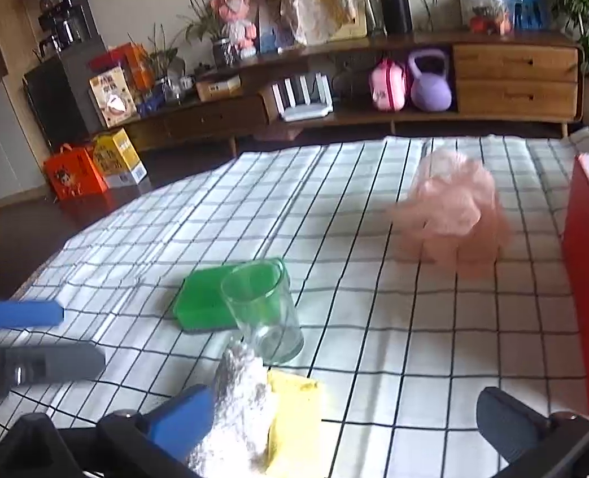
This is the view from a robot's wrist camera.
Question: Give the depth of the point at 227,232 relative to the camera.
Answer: 0.54 m

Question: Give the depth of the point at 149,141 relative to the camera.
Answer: 2.15 m

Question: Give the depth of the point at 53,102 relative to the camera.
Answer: 2.17 m

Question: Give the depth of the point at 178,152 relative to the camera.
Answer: 2.26 m

